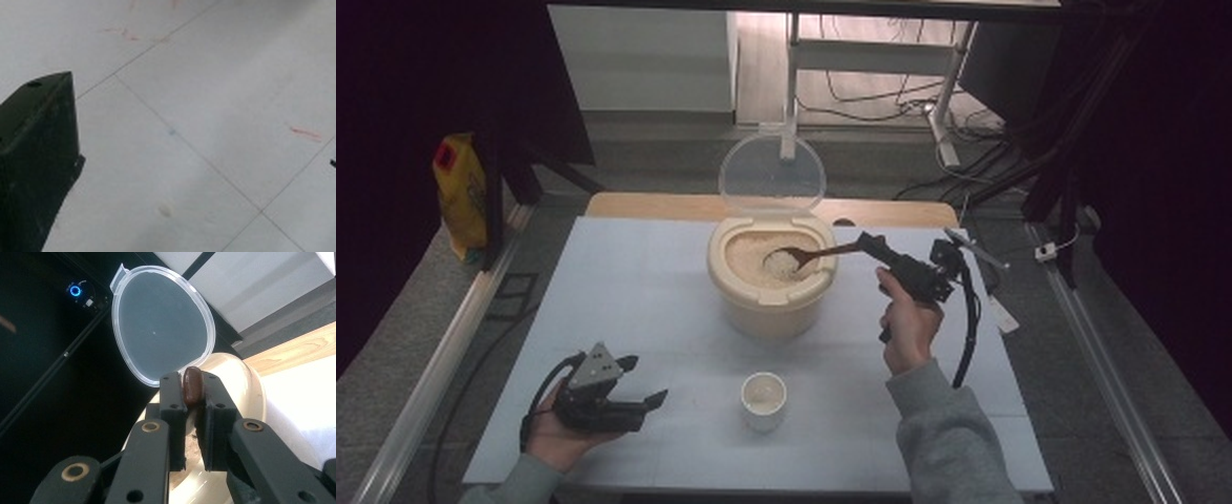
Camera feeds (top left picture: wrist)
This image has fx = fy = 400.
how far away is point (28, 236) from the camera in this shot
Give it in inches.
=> Depth: 3.2 inches.
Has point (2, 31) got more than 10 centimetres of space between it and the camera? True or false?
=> True.
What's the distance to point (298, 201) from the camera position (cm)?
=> Depth: 15.3 centimetres.
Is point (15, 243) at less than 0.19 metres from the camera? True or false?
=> True.
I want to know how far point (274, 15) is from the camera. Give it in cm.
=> The camera is 20.6 centimetres from point (274, 15).
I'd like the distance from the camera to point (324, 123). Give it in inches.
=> Roughly 6.8 inches.
